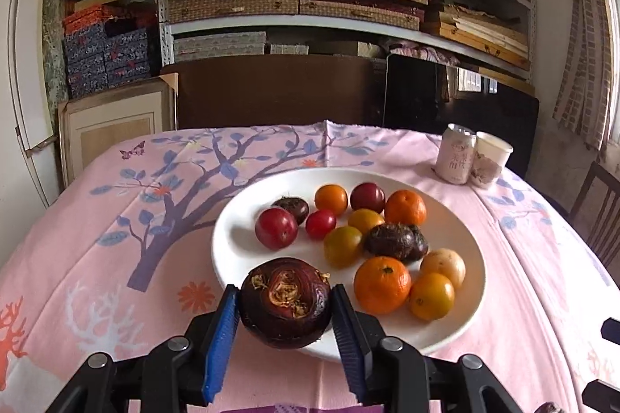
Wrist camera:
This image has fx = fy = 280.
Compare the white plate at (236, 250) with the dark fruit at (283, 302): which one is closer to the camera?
The dark fruit
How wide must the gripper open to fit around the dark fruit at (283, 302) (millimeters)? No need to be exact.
37 mm
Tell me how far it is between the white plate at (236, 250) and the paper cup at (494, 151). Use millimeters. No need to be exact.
415 mm
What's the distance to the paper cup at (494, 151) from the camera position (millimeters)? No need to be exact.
333 mm
